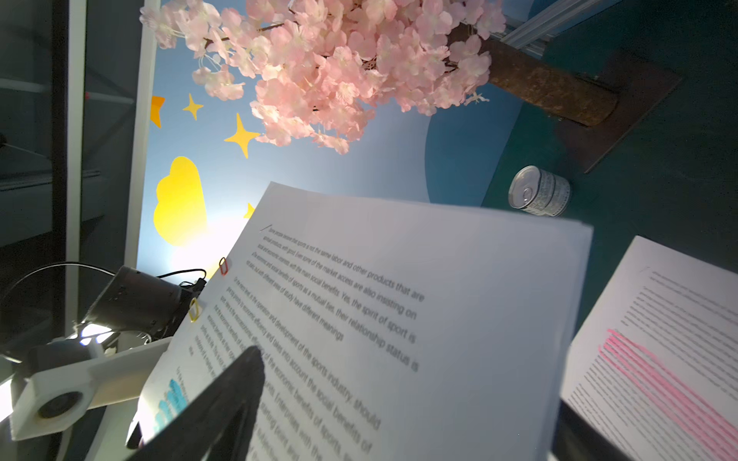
- please estimate depth for the point at (439, 42)
No need to be exact. Don't use digits.
- thirty-three centimetres
- So which is further, the point at (659, 335) or the yellow paperclip @ (195, 310)?
- the point at (659, 335)
- Compute the depth difference, the point at (504, 147) minus the point at (180, 428). No need to be exact. Don't use digits.
- sixty-two centimetres
- Which one is more in the foreground, the point at (333, 141) or the point at (183, 134)?
- the point at (333, 141)
- What's the depth of the point at (552, 20) in this frame? No need to be exact. Don't use digits.
- fifty-four centimetres
- The point at (552, 20) and the yellow paperclip @ (195, 310): distance? No need to be exact. Don't use digits.
- seventy-six centimetres
